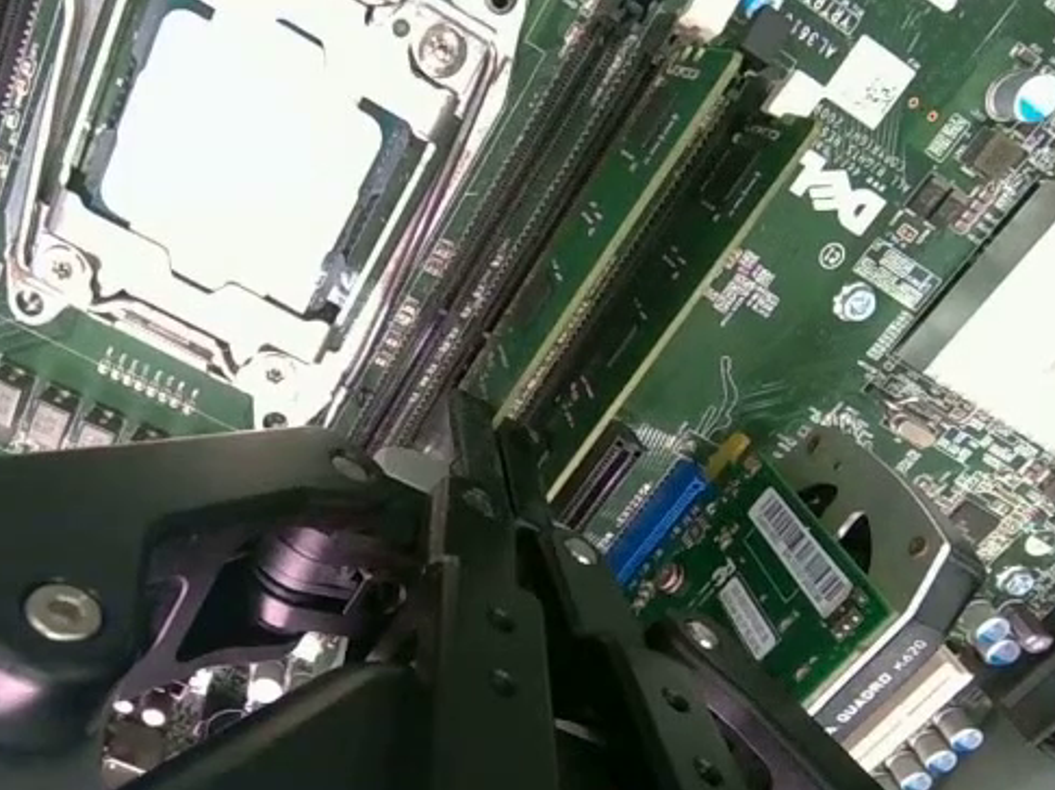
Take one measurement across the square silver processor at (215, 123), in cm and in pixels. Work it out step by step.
Physical size ~ 6.9 cm
Opposite edges: (84, 68), (440, 219)
Size in the image = sqrt((440 - 84)**2 + (219 - 68)**2) = 387 px
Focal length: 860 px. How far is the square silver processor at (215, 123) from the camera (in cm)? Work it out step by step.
Depth = focal length * physical size / size in the image = 860 * 6.9 / 387 = 15.3 cm
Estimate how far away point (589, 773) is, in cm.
8.8
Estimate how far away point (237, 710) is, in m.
0.227
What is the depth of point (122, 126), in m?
0.155
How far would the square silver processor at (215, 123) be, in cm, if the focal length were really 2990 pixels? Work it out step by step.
Depth = focal length * physical size / size in the image = 2990 * 6.9 / 387 = 53.3 cm
